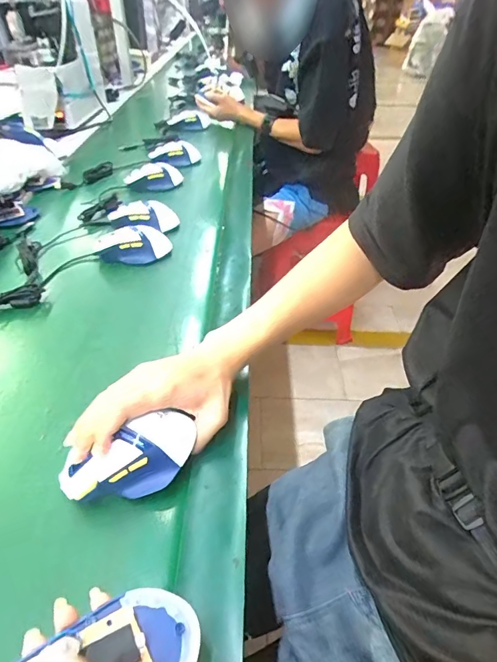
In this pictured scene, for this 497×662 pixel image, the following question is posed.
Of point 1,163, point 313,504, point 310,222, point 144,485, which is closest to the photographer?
point 144,485

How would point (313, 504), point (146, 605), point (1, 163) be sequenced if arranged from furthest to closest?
point (1, 163), point (313, 504), point (146, 605)

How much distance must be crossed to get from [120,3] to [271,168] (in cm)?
79.9

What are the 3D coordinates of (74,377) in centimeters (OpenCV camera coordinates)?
(-19.8, 5.5, 45.2)

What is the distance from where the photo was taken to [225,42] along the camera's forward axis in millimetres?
1214

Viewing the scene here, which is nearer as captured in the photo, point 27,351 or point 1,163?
point 27,351

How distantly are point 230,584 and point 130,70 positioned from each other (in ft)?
6.538

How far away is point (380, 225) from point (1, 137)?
2.736ft

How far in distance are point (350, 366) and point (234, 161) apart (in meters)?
0.837

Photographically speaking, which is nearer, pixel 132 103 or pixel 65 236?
pixel 65 236

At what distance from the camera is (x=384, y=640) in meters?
0.325

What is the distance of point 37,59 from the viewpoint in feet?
3.594

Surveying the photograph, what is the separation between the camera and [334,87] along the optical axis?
3.607ft

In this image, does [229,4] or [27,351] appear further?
[229,4]

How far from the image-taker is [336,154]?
1.274 metres

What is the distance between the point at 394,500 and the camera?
35.7 centimetres

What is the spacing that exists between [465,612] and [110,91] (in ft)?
5.696

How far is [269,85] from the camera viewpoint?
1.410m

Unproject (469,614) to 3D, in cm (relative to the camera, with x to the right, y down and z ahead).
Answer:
(16.9, 21.7, 29.2)

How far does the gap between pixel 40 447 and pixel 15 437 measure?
0.035 meters

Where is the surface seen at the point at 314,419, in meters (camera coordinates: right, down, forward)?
(0.218, 0.301, 1.337)

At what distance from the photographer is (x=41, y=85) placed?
4.180 feet

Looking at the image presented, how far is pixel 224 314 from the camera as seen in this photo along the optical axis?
542 millimetres
